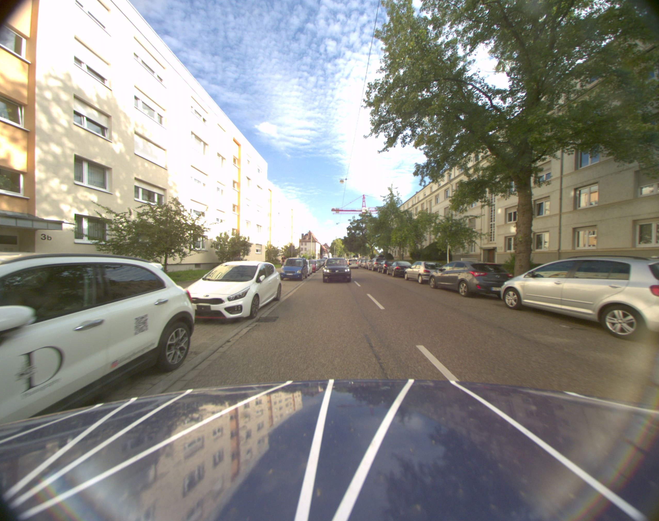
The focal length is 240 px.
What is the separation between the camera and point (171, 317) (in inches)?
127

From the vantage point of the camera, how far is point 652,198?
13.4 m

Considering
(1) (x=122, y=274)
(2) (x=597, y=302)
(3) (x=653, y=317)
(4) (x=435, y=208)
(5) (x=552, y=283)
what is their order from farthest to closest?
(4) (x=435, y=208), (5) (x=552, y=283), (2) (x=597, y=302), (3) (x=653, y=317), (1) (x=122, y=274)

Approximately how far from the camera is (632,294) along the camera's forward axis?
420cm

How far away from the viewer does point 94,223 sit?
41.1 feet

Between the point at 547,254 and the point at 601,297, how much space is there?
20549mm

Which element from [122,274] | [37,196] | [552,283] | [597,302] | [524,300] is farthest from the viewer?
[37,196]

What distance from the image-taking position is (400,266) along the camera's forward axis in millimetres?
18972

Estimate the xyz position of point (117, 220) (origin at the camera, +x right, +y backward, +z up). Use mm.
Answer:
(-11688, -13159, 2173)

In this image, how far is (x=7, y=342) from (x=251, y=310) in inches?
179

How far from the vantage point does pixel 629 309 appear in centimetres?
415

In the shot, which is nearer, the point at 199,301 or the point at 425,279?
the point at 199,301

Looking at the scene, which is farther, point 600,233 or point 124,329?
point 600,233

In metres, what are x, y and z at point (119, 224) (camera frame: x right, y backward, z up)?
(-10.26, -11.69, 1.78)

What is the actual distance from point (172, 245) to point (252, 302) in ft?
32.1

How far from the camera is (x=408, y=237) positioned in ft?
105

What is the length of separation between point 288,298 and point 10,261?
1107 centimetres

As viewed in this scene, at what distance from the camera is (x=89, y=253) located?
11760 millimetres

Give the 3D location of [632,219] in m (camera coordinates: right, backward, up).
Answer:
(18.69, -14.29, 2.50)

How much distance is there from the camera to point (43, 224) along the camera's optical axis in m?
9.18

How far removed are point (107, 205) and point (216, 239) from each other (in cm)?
1045

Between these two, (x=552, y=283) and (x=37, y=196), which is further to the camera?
(x=37, y=196)

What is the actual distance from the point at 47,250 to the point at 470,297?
57.5 feet
